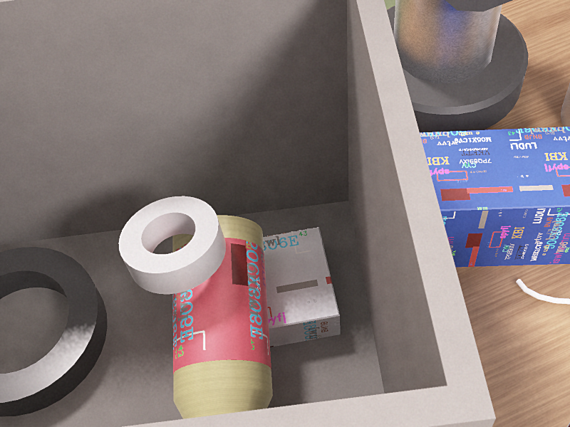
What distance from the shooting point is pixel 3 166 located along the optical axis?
1.640ft

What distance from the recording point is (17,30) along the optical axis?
1.345 feet

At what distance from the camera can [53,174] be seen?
512mm

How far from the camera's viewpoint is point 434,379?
0.933 ft

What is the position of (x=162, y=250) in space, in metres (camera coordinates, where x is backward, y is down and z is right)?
(-0.559, 0.027, -0.090)

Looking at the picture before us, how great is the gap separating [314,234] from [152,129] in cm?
13.0

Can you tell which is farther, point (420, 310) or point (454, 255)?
point (454, 255)

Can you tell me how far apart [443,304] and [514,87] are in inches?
13.91

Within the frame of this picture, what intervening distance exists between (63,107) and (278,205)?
0.581 ft

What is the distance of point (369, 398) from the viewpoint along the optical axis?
26.0cm

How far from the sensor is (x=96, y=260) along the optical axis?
0.56 meters

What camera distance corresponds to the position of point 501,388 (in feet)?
1.59

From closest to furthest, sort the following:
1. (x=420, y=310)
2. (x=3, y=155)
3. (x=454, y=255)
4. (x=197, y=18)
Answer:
(x=420, y=310) < (x=197, y=18) < (x=3, y=155) < (x=454, y=255)

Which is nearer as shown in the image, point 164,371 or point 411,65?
point 164,371

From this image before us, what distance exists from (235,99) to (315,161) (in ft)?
0.28

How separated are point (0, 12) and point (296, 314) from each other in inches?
9.76

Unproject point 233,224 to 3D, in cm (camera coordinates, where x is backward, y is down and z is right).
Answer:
(-46.5, 0.7, -3.1)

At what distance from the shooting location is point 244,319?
44.0cm

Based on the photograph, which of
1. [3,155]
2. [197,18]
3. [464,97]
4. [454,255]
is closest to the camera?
[197,18]

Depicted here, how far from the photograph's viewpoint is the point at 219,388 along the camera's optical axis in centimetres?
41.9

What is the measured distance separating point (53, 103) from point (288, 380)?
0.745 ft

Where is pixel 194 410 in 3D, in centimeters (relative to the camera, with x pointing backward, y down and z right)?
(-42.4, 10.9, -5.0)
